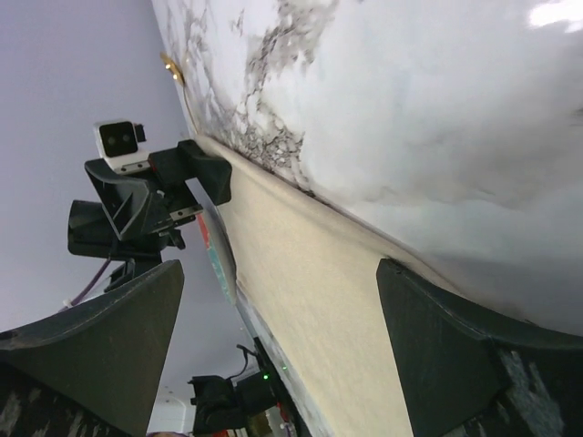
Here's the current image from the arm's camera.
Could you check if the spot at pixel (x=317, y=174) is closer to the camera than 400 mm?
Yes.
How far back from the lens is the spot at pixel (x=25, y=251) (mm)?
653 mm.
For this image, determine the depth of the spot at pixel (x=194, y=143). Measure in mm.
462 mm.
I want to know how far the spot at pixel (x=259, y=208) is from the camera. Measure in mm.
330 mm.
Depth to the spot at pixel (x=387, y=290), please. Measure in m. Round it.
0.14 m.
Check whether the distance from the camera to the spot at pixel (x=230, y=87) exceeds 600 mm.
No.
